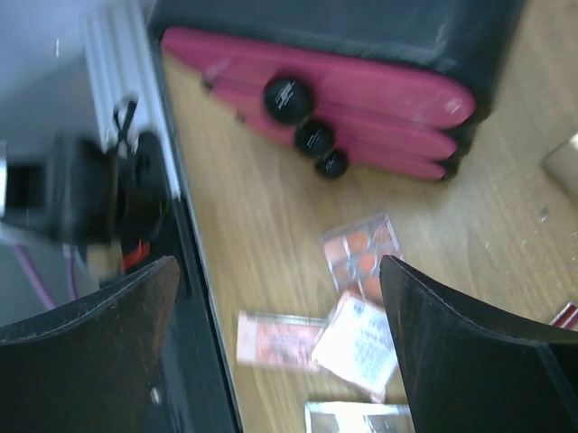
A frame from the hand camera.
Q1. How far does the camera sit from the pink drawer at (410,95), in cm?
A1. around 16.6 cm

Q2. For alignment with the eyeshadow palette at (354,248), what lateral step should the arm take, in cm?
A2. 6.3 cm to the right

Q3. how far forward along the approach axis is the eyeshadow palette at (354,248) relative to the finger tips
In cm, please.
A3. around 10.2 cm

Q4. Checking alignment with the pink drawer at (410,95): does the arm go left or right?
A4. right

